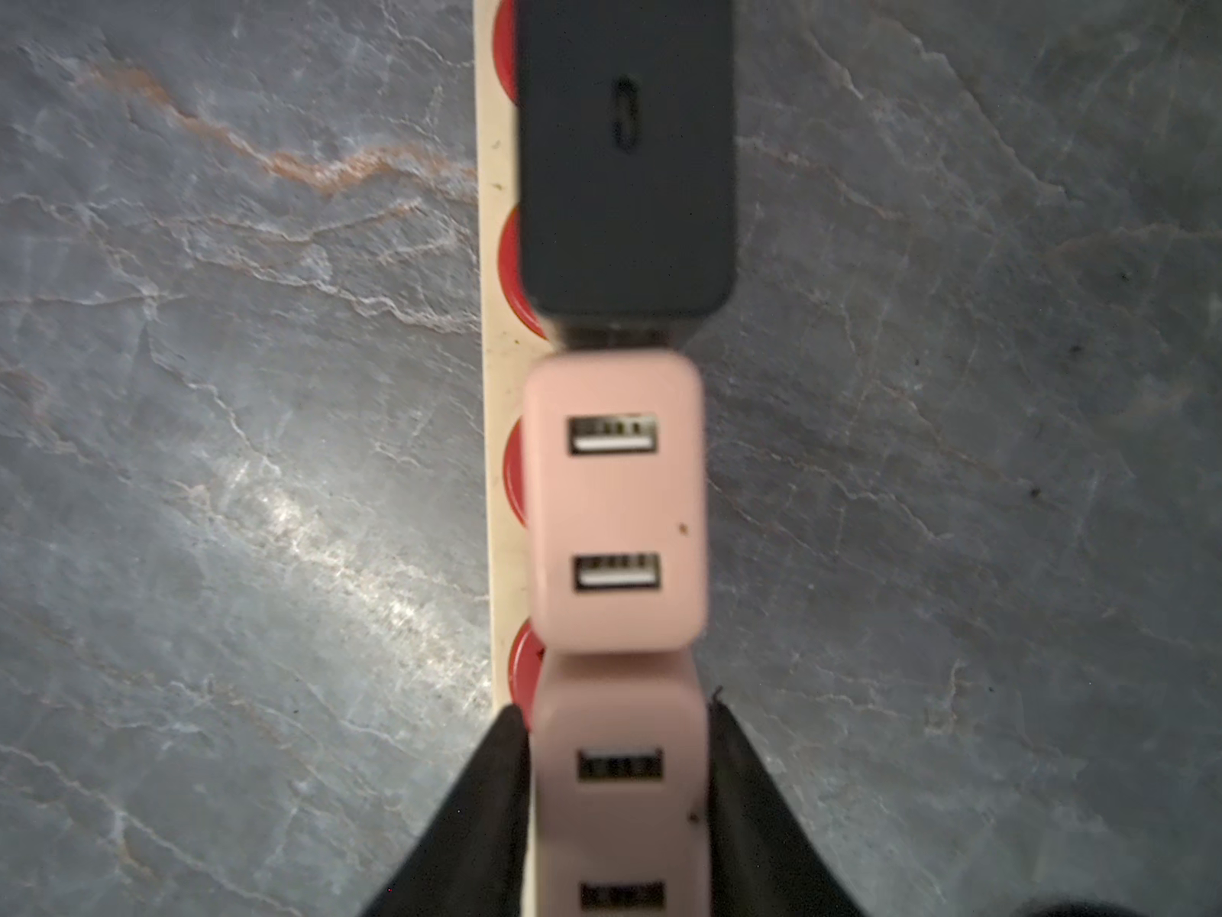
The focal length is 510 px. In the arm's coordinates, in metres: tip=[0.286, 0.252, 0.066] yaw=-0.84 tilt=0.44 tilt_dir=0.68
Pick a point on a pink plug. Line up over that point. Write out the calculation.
Pink plug: pixel (619, 803)
Where the gripper would land: (610, 741)
Error right in the picture ≈ 0.001 m
Error up in the picture ≈ 0.003 m
Picture right, in the arm's axes = (cos(yaw), sin(yaw)) = (cos(-0.84), sin(-0.84)) = (0.667, -0.745)
Picture up, in the arm's axes = (-sin(yaw), cos(yaw)) = (0.745, 0.667)
Move = error right × picture right + error up × picture up = 0.001 × (0.667, -0.745) + 0.003 × (0.745, 0.667) = (0.003, 0.001) m
Goal = tip + move = (0.286, 0.252) + (0.003, 0.001) = (0.289, 0.253) m
Distance to move = √(0.003² + 0.001²) = 0.003 m
Lined up before moving (within 0.02 m)? 0.003 < 0.02, so yes
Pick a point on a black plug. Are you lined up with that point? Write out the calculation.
Black plug: pixel (626, 151)
Where the gripper would land: (610, 741)
Error right in the picture ≈ 0.001 m
Error up in the picture ≈ 0.088 m
Picture right, in the arm's axes = (cos(yaw), sin(yaw)) = (cos(-0.84), sin(-0.84)) = (0.667, -0.745)
Picture up, in the arm's axes = (-sin(yaw), cos(yaw)) = (0.745, 0.667)
Move = error right × picture right + error up × picture up = 0.001 × (0.667, -0.745) + 0.088 × (0.745, 0.667) = (0.066, 0.058) m
Goal = tip + move = (0.286, 0.252) + (0.066, 0.058) = (0.352, 0.310) m
Distance to move = √(0.066² + 0.058²) = 0.088 m
Lined up (within 0.02 m)? 0.088 ≥ 0.02, so no
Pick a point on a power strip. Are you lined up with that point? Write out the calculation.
Power strip: pixel (501, 374)
Where the gripper would land: (610, 741)
Error right in the picture ≈ -0.026 m
Error up in the picture ≈ 0.067 m
Picture right, in the arm's axes = (cos(yaw), sin(yaw)) = (cos(-0.84), sin(-0.84)) = (0.667, -0.745)
Picture up, in the arm's axes = (-sin(yaw), cos(yaw)) = (0.745, 0.667)
Move = error right × picture right + error up × picture up = -0.026 × (0.667, -0.745) + 0.067 × (0.745, 0.667) = (0.033, 0.064) m
Goal = tip + move = (0.286, 0.252) + (0.033, 0.064) = (0.319, 0.316) m
Distance to move = √(0.033² + 0.064²) = 0.072 m
Lined up (within 0.02 m)? 0.072 ≥ 0.02, so no
